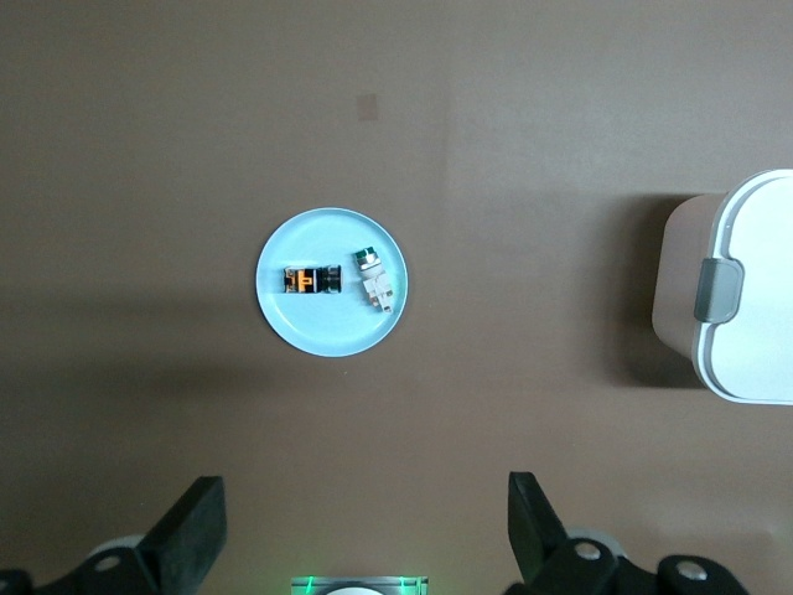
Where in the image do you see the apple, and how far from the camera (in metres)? I can't answer that: there isn't an apple in the photo.
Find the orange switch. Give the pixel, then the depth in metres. column 312, row 282, 0.59 m
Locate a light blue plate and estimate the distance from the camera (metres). column 324, row 339, 0.61 m
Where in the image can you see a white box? column 758, row 248
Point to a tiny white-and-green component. column 373, row 284
